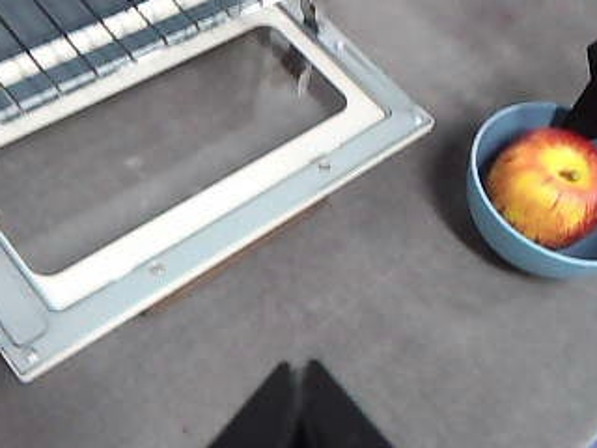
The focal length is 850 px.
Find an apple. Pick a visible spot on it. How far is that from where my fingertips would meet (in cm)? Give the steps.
Where the fingertips would meet: at (308, 383), depth ≈ 12.3 cm
Apple: at (551, 183), depth ≈ 50.4 cm
Forward = object depth − fingertip depth = 50.4 − 12.3 = 38.1 cm
Right of the fingertips ≈ 14.7 cm
Down from the fingertips ≈ -2.7 cm
Straight-line distance = √(forward² + right² + down²) = √(38.1² + 14.7² + (-2.7)²) = 40.9 cm
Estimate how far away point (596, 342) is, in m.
0.524
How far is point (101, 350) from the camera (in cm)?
46.1
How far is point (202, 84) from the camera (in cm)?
58.0
